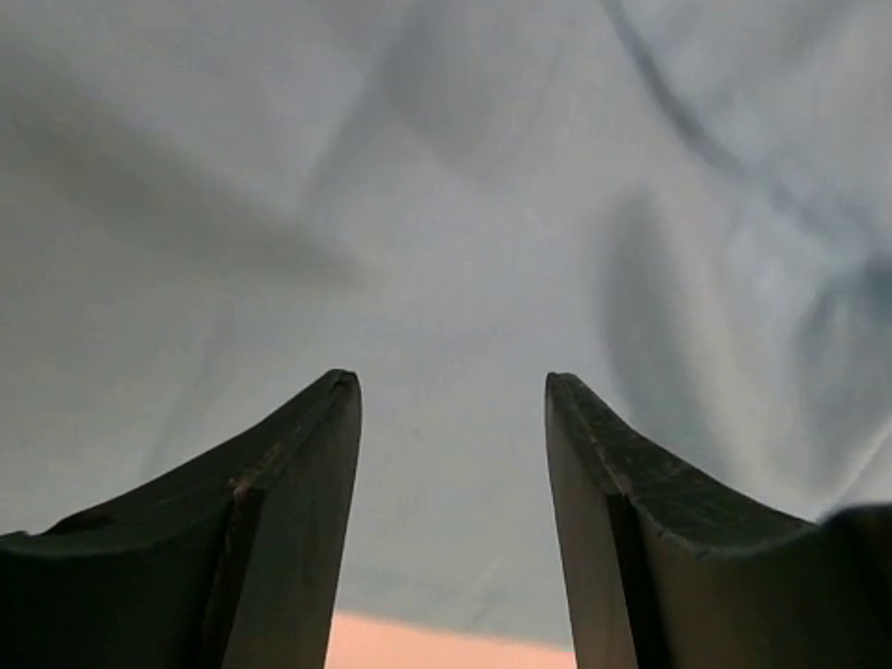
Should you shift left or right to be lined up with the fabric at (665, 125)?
right
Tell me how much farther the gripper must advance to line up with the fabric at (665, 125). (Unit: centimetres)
8.6 cm
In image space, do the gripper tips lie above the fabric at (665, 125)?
no
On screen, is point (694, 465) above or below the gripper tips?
below
